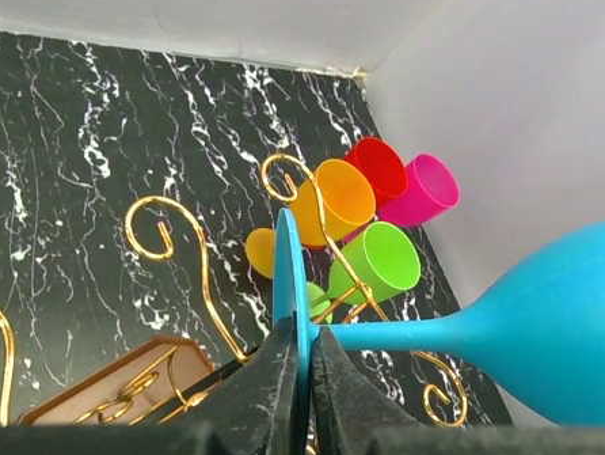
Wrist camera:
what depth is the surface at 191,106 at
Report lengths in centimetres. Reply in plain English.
Maybe 75.8 cm.
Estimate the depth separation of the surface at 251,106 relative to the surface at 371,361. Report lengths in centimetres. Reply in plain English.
Roughly 11.0 cm.
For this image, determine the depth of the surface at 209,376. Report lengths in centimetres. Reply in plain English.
Approximately 50.6 cm.
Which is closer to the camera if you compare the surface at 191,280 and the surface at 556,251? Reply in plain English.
The surface at 556,251 is nearer.
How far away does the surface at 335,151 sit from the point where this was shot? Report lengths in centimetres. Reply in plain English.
The camera is 89.6 cm from the surface at 335,151.
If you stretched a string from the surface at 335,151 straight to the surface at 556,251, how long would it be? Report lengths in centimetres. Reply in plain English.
75.1 cm
